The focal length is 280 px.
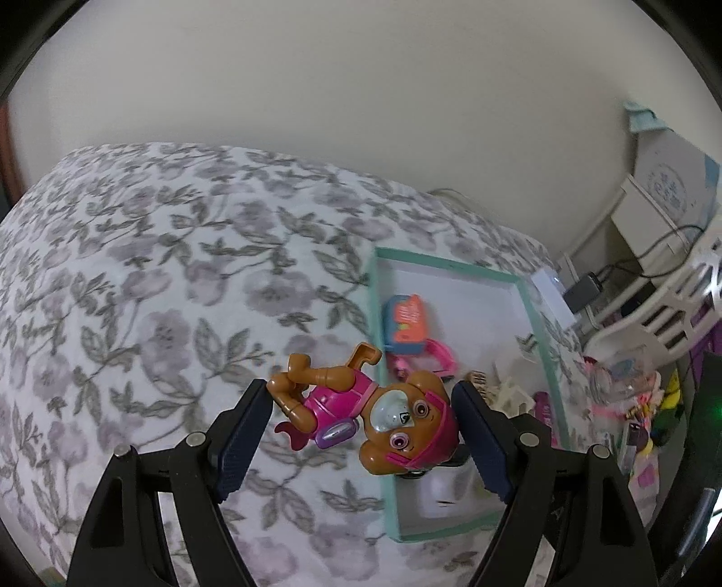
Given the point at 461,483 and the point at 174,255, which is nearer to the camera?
the point at 461,483

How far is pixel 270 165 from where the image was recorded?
41.7 centimetres

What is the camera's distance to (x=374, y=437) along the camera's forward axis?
0.315 feet

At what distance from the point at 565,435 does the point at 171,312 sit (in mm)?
463

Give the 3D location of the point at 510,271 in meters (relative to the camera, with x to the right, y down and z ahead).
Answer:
(0.255, -0.067, 0.417)

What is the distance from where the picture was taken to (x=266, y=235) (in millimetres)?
322

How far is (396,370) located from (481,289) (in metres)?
0.190

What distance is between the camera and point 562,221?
492 mm

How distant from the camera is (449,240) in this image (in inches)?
16.15

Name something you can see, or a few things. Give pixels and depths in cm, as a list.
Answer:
- flowered bedspread (158,294): 24.1 cm
- green-edged box lid tray (539,325): 31.7 cm

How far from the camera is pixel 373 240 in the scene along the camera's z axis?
362 mm

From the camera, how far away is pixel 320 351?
25.9 cm

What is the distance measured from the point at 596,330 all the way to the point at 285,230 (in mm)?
607

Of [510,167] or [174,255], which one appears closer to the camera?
[174,255]

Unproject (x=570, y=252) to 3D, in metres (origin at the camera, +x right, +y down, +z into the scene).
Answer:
(0.528, -0.145, 0.538)

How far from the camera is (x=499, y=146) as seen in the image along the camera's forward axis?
0.404 meters

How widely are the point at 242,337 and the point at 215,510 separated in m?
0.214

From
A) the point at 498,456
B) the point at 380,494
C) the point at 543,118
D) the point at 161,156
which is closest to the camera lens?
the point at 498,456
